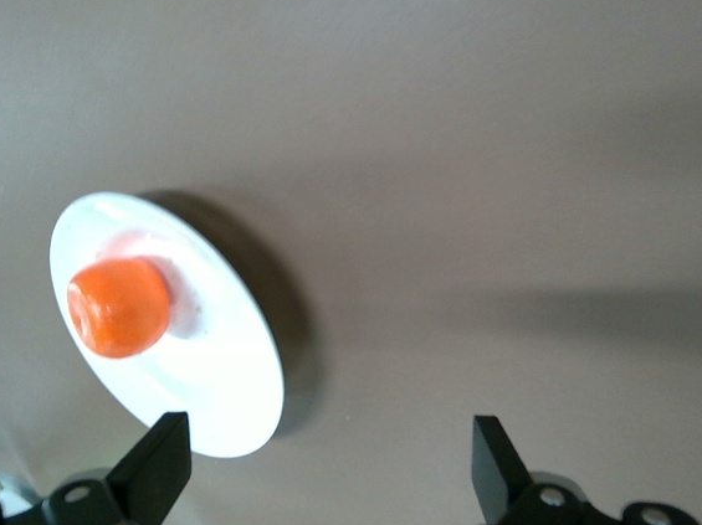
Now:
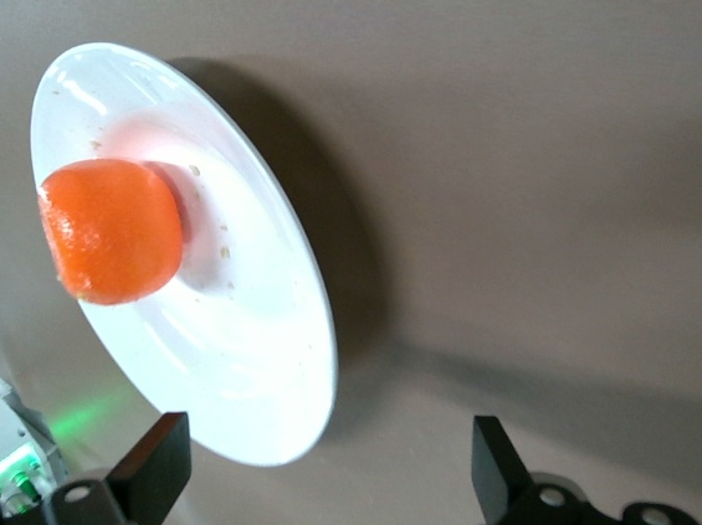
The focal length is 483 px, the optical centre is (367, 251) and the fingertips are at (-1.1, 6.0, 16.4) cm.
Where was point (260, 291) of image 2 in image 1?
[225, 329]
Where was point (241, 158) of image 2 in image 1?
[197, 244]
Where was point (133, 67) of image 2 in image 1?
[120, 203]
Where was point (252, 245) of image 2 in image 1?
[216, 300]
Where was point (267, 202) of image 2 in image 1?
[220, 269]
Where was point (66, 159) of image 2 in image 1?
[78, 266]
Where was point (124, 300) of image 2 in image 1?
[134, 353]
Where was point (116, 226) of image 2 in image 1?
[125, 301]
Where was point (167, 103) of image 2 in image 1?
[147, 220]
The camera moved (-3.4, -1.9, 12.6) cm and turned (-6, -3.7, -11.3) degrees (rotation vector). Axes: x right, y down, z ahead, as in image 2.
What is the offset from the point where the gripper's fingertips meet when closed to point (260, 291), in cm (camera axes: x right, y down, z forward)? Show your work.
In image 1: (225, 329)
Lens distortion: small
Corrected for the turn = (225, 329) rotated by (6, 3.7, 11.3) degrees = (252, 252)
Parallax in y = 252 − 291 = -39 px
Pixels from centre = 252 − 251 = 1 px
Depth = (focal length × move down − pixels from centre × move ahead) ÷ parallax = (483 × (-1.9) − 1 × 12.6) ÷ (-39) = (-917.7 − 12.6) ÷ (-39) = -930.3 ÷ (-39) = 23.9 cm
Right of the camera = (x − centre x) × depth ÷ focal length = (260 − 367) × 23.9 ÷ 483 = -5.3 cm
Down from the camera = (y − centre y) × depth ÷ focal length = (291 − 251) × 23.9 ÷ 483 = 2.0 cm
Offset = (right, down, depth) − fingertips = (-5.3, 2.0, 23.9) − (-1.1, 6.0, 16.4) = (-4.2, -4.0, 7.5) cm
Would the fingertips close on that exact spot? no
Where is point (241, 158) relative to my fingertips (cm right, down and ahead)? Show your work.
In image 1: (197, 244)
Lens distortion: small
Corrected for the turn = (197, 244) rotated by (6, 3.7, 11.3) degrees = (239, 164)
Parallax in y = 164 − 158 = 6 px, too small to triangulate
Depth ≈ 17.9 cm
Right of the camera = (x − centre x) × depth ÷ focal length = (241 − 367) × 17.9 ÷ 483 = -4.7 cm
Down from the camera = (y − centre y) × depth ÷ focal length = (158 − 251) × 17.9 ÷ 483 = -3.4 cm
Offset = (right, down, depth) − fingertips = (-4.7, -3.4, 17.9) − (-1.1, 6.0, 16.4) = (-3.6, -9.4, 1.5) cm
Would the fingertips close on that exact spot? no
